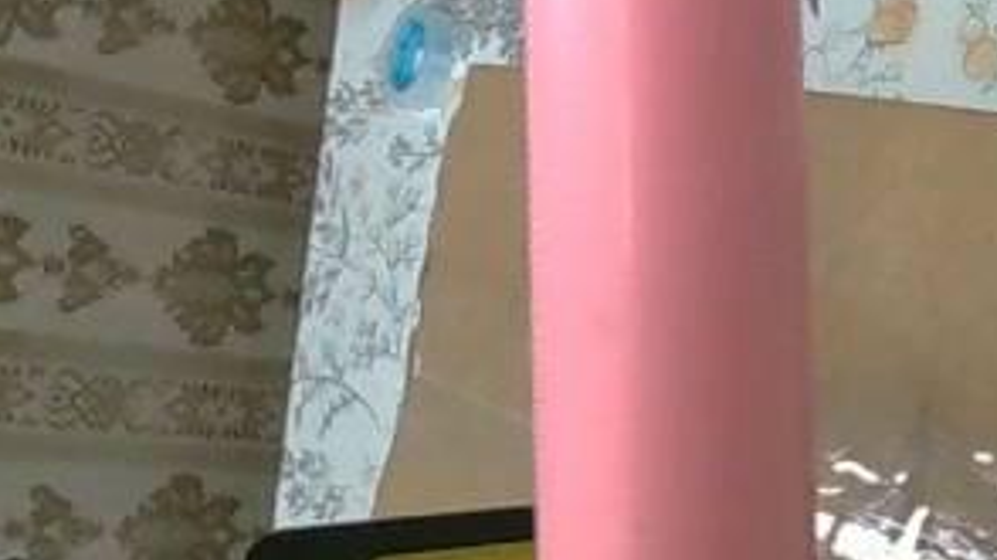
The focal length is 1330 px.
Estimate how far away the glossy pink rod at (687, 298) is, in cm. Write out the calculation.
Real size ≈ 1.3 cm
Edges: (532, 302), (807, 295)
Size in the image = √((807 - 532)² + (302 - 295)²) = 275 px
Distance from the camera = focal length · real size / size in the image = 1330 · 1.3 / 275 = 6.3 cm
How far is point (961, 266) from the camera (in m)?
0.179
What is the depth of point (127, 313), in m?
0.732
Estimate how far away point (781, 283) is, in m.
0.061
